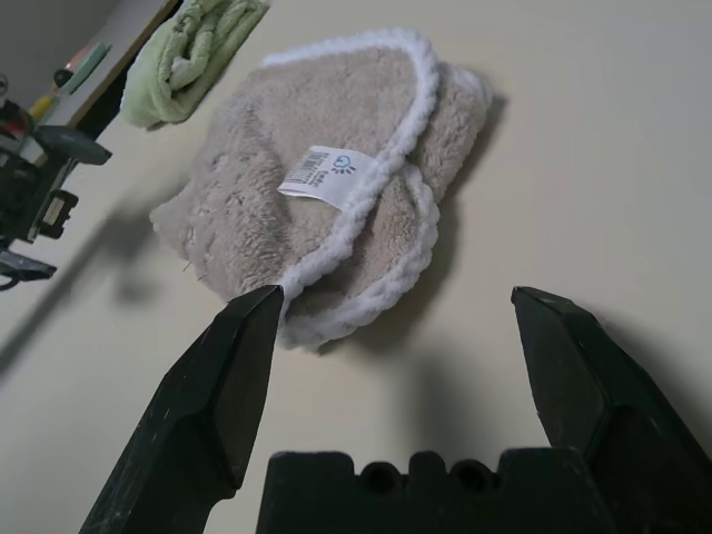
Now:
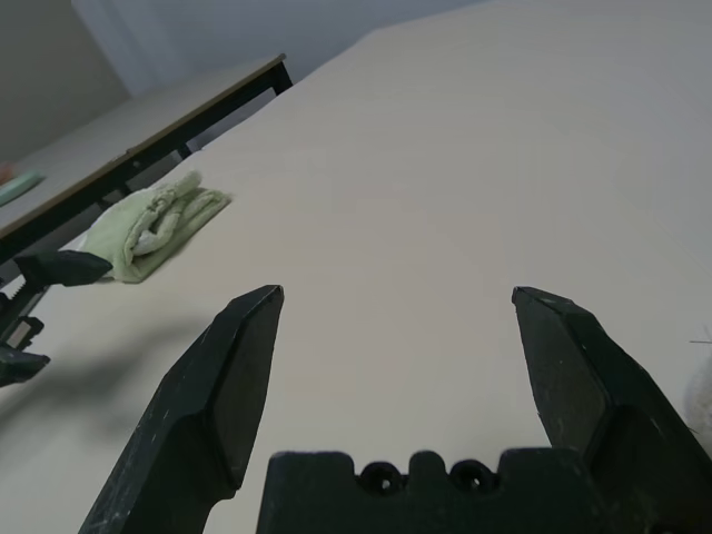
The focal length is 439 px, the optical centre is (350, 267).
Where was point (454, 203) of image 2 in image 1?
out of view
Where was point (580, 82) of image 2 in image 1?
out of view
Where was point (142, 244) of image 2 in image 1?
[177, 73]
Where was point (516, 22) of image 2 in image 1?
out of view
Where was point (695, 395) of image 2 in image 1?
out of view
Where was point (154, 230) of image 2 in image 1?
[187, 56]
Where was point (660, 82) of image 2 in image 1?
out of view
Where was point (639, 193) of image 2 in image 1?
out of view
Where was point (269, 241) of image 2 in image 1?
[307, 36]
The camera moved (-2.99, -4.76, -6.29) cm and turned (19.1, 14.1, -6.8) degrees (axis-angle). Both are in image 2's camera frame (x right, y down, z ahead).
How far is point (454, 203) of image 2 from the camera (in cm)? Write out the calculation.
Same point in image 1: out of view, so can't triangulate
Estimated depth ≈ 38.9 cm
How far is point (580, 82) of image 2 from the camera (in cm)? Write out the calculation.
Same point in image 1: out of view, so can't triangulate
Estimated depth ≈ 50.6 cm
